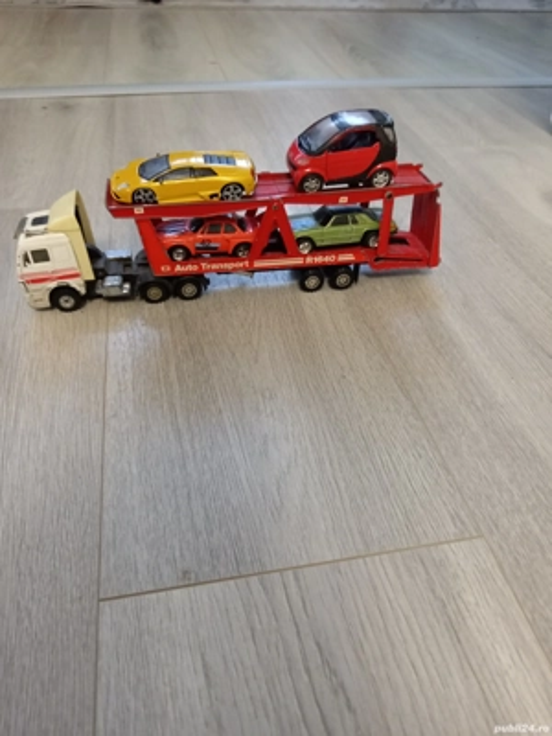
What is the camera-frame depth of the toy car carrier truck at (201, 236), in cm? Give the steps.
Edges: (16, 255), (440, 220)
Real size across the view ≈ 33.8 cm
Size in pixels = √((440 - 16)² + (255 - 220)²) = 425 px
Focal length ≈ 570 px
Distance from the camera = focal length · real size / size in pixels = 570 · 33.8 / 425 = 45.3 cm
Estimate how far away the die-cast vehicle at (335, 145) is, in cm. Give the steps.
Edges: (286, 151), (397, 151)
Real size across the view ≈ 8.2 cm
Size in pixels = 397 - 286 = 111 px
Distance from the camera = focal length · real size / size in pixels = 570 · 8.2 / 111 = 42.1 cm
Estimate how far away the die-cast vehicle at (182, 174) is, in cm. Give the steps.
Edges: (108, 181), (256, 172)
Real size across the view ≈ 10.7 cm
Size in pixels = √((256 - 108)² + (181 - 172)²) = 148 px
Distance from the camera = focal length · real size / size in pixels = 570 · 10.7 / 148 = 41.2 cm
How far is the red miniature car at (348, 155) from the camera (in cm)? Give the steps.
Edges: (286, 152), (397, 152)
Real size across the view ≈ 8.2 cm
Size in pixels = 397 - 286 = 111 px
Distance from the camera = focal length · real size / size in pixels = 570 · 8.2 / 111 = 42.1 cm
